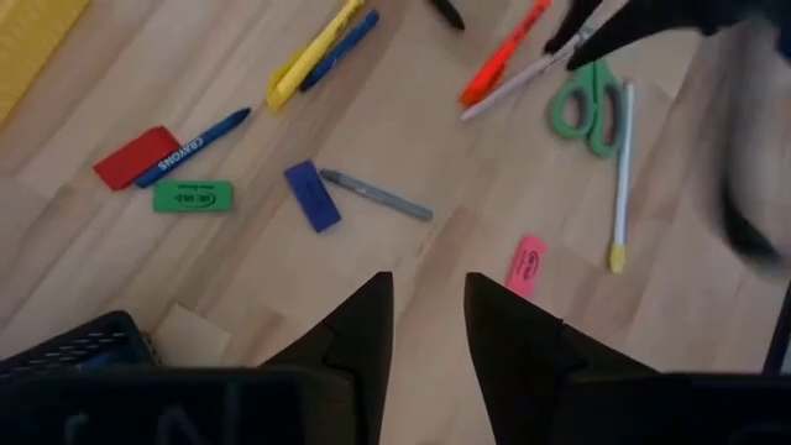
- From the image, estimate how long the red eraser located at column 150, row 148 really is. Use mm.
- 49 millimeters
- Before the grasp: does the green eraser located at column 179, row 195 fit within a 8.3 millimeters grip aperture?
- no
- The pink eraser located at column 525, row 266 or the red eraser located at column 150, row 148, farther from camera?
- the pink eraser
